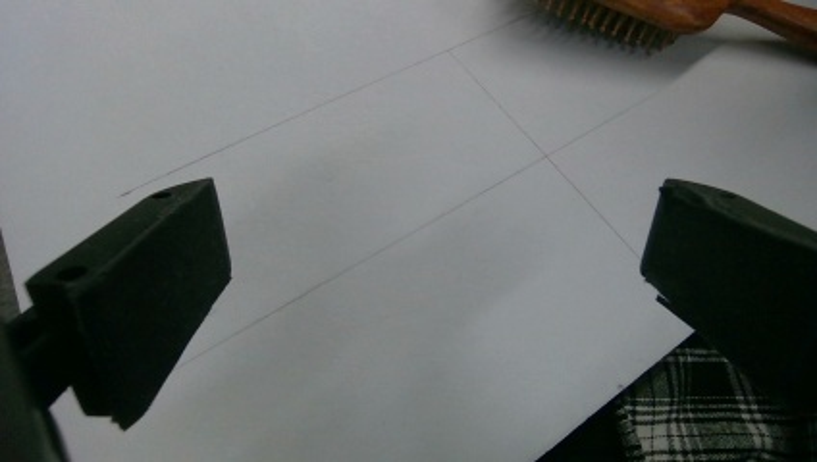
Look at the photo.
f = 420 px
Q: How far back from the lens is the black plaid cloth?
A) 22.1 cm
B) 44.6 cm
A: A)
